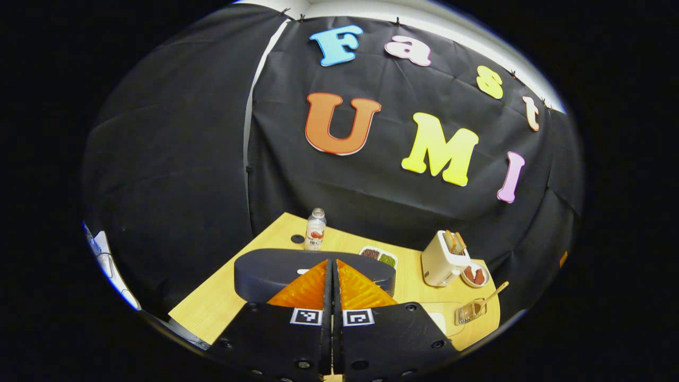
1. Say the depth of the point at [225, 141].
Approximately 0.614 meters
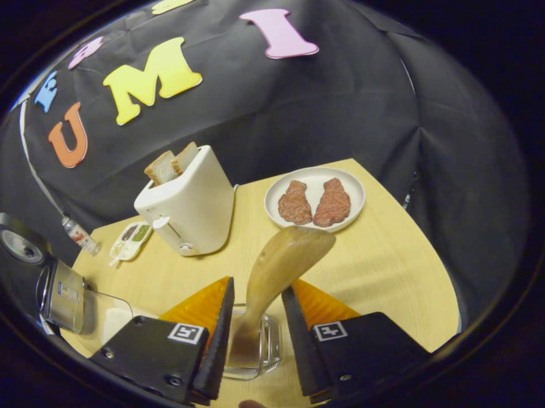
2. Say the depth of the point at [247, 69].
Approximately 0.412 meters
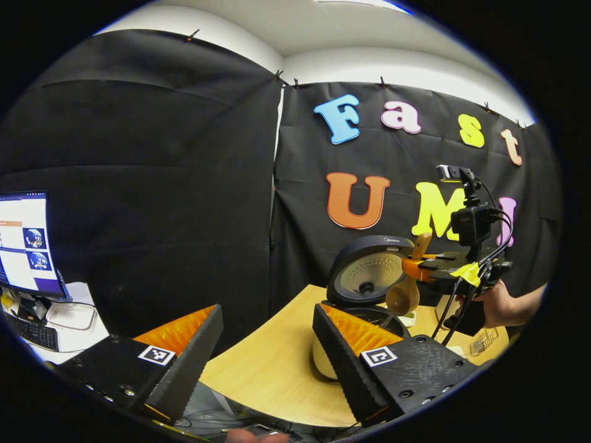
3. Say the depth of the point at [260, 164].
Approximately 0.957 meters
